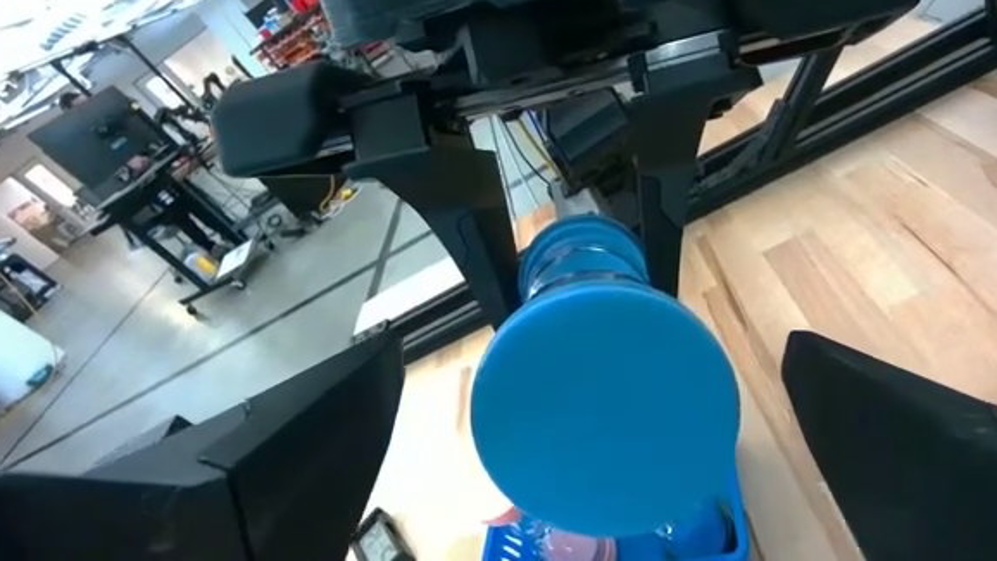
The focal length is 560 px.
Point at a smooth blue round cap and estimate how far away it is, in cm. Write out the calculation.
Position in the image: (608, 411)
Opposite edges: (471, 409), (737, 409)
Apparent span = 737 - 471 = 266 px
True span ~ 4.2 cm
Distance = focal length * true span / apparent span = 560 * 4.2 / 266 = 8.8 cm
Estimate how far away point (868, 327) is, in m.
0.365
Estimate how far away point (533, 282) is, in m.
0.155
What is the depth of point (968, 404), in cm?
7.3
